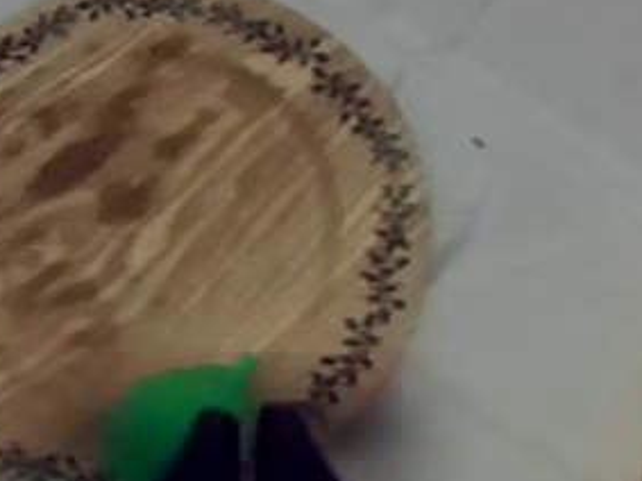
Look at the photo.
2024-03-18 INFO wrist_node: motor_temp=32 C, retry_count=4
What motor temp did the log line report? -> The log line reported a motor temp of 32 C.
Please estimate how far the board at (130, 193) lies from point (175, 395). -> 13.6 cm.
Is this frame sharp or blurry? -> It's blurry, with soft edges and little fine detail.
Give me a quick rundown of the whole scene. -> A round, brown, wood-look plate or board with a dark leafy border sits on a pale surface. A green object is at the bottom of the view, partly hidden by the dark gripper fingers. There's also a small dark speck on the pale surface to the right.
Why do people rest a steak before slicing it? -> Resting helps the meat hold on to its juices when it's cut.
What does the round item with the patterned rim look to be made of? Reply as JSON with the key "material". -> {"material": "wood"}
